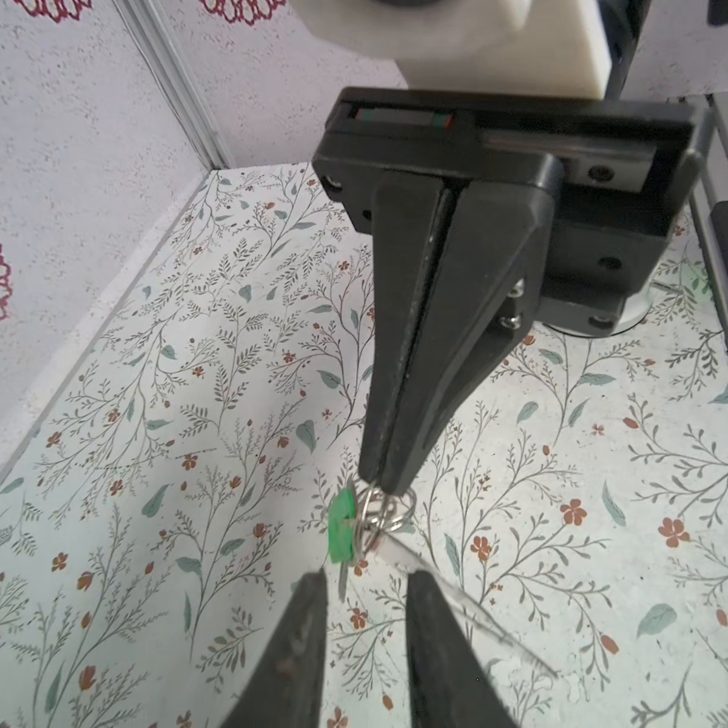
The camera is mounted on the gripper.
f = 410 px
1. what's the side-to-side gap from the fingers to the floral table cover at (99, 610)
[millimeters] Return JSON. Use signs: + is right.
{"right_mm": -225}
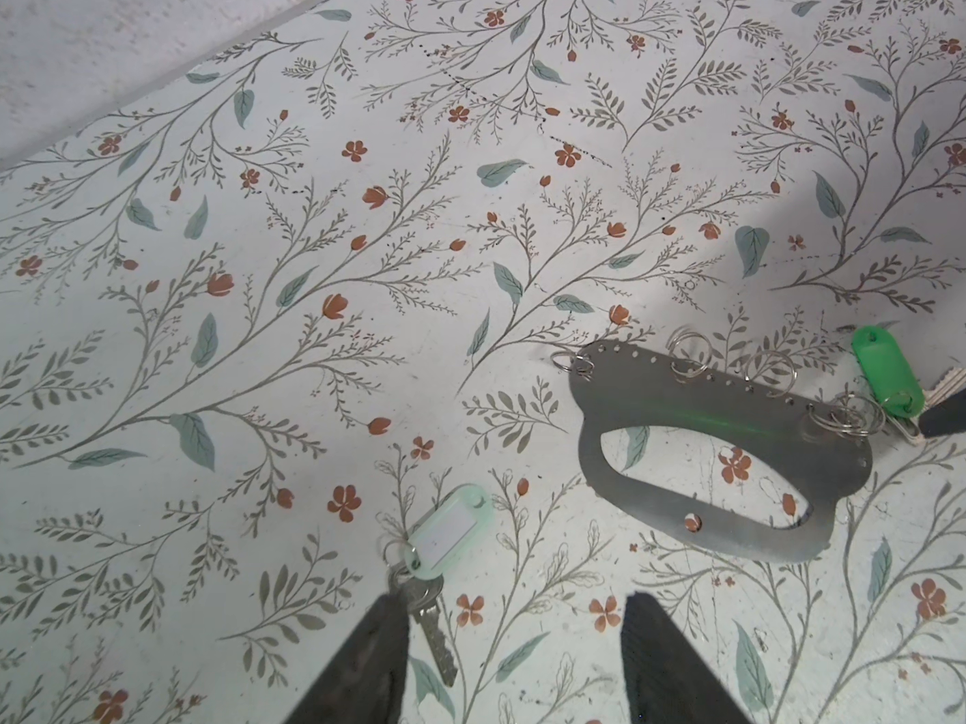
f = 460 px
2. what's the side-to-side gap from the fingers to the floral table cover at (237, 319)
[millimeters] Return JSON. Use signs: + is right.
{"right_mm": -159}
